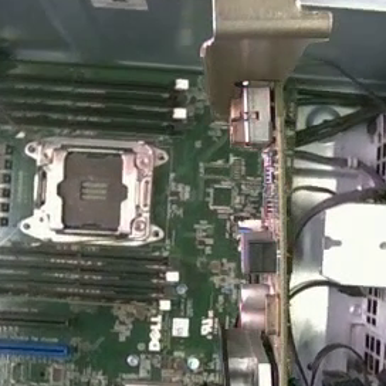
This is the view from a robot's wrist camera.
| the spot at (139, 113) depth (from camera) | 41.4 centimetres |
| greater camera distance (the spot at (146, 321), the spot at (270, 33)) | the spot at (146, 321) |
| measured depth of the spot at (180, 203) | 41.0 centimetres |
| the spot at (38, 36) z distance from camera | 37.8 centimetres |
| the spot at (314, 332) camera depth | 41.1 centimetres |
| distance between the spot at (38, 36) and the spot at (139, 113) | 8.3 centimetres |
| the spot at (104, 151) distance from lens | 41.1 centimetres |
